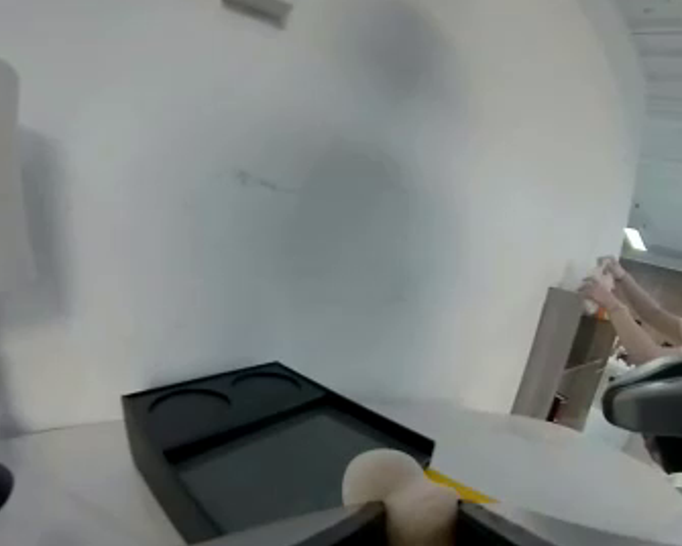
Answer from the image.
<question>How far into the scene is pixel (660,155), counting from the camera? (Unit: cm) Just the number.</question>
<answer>188.7</answer>
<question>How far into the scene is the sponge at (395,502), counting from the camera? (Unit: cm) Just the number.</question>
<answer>9.6</answer>
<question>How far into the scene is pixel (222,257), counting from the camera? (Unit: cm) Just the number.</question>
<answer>41.5</answer>
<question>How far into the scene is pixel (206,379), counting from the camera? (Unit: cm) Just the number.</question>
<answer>34.6</answer>
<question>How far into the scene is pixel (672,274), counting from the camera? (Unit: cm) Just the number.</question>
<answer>329.4</answer>
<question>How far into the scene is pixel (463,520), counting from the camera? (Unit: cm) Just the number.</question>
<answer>7.9</answer>
